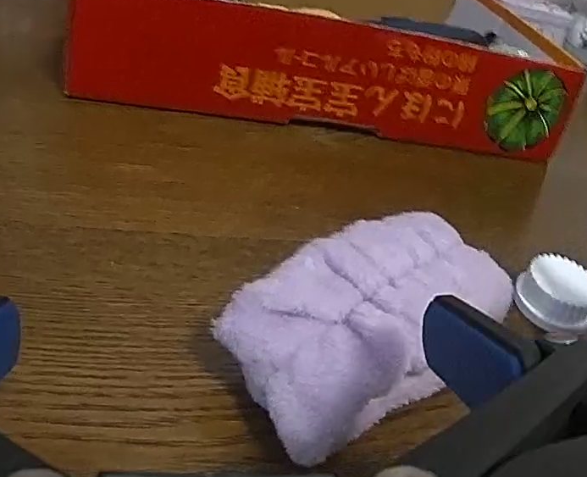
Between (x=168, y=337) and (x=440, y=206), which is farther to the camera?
(x=440, y=206)

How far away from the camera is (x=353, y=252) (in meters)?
0.198

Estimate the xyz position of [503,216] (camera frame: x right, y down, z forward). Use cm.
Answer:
(11.7, -1.0, 33.9)

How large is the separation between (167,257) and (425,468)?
19.3cm

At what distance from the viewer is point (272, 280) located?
0.628ft

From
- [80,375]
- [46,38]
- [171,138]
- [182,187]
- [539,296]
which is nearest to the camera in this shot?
[80,375]

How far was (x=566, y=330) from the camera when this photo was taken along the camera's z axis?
0.260 metres

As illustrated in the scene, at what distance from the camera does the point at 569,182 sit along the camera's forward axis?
0.397 meters

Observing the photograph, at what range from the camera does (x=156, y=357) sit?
20.7 centimetres

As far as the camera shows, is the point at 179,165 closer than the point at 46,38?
Yes

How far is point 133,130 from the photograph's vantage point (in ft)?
1.074

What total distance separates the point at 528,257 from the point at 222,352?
0.173 m

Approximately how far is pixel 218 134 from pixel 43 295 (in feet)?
0.513

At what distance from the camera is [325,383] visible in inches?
6.87

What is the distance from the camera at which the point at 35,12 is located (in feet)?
1.469

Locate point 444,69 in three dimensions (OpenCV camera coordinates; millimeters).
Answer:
(90, -97, 355)

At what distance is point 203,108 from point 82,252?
142 millimetres

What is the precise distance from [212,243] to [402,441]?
0.116 m

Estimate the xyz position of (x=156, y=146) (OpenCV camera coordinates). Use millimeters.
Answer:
(-71, -47, 319)

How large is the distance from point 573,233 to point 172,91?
0.244m

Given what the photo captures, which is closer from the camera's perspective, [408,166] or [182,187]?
[182,187]

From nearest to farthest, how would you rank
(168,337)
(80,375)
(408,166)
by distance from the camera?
(80,375), (168,337), (408,166)

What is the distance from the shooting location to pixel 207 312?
0.231 metres
